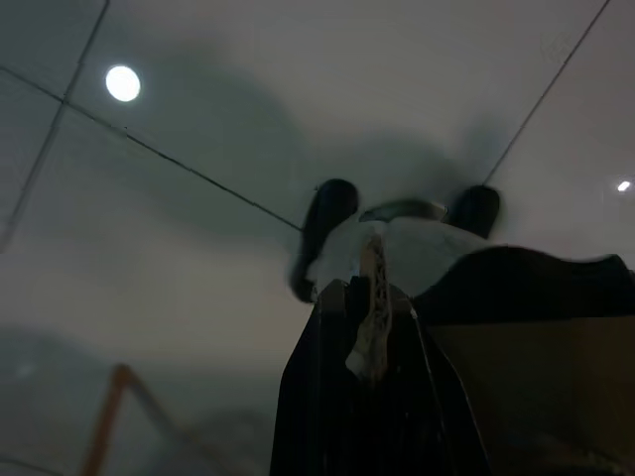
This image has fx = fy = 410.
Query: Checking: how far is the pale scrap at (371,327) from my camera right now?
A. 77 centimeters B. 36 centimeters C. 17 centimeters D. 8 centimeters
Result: D
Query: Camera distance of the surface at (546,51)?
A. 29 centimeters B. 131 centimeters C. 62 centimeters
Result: C
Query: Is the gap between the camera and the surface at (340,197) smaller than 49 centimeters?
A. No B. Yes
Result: A
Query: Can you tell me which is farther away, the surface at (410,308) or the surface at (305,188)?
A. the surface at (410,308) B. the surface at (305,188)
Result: B
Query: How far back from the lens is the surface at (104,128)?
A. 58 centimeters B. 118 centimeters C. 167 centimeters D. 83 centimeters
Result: A
